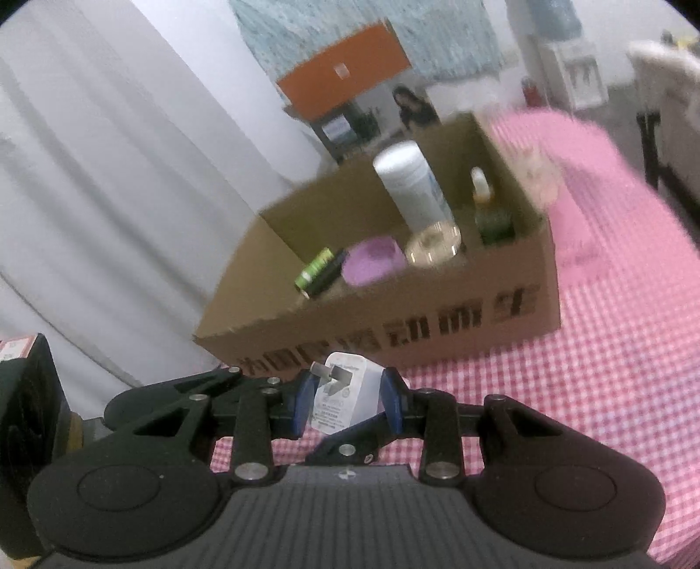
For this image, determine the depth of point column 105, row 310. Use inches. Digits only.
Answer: 35.2
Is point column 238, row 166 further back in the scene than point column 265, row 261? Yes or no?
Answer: Yes
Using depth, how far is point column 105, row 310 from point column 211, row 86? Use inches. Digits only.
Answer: 40.9
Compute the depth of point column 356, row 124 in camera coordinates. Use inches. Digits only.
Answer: 41.2
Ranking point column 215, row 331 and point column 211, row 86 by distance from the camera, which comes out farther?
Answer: point column 211, row 86
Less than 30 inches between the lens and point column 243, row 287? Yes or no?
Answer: Yes
